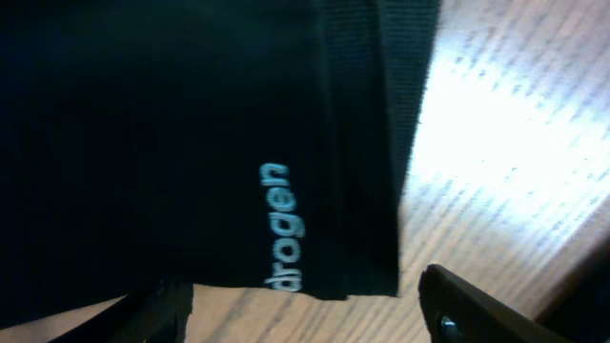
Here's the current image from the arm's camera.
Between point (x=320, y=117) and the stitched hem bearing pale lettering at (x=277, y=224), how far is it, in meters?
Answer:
0.029
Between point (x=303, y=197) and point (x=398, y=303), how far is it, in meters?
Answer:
0.073
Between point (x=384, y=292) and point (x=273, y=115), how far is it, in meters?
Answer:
0.056
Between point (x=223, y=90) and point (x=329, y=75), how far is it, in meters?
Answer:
0.025
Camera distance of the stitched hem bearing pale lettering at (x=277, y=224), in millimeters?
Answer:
78
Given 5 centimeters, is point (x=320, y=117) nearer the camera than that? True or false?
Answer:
false
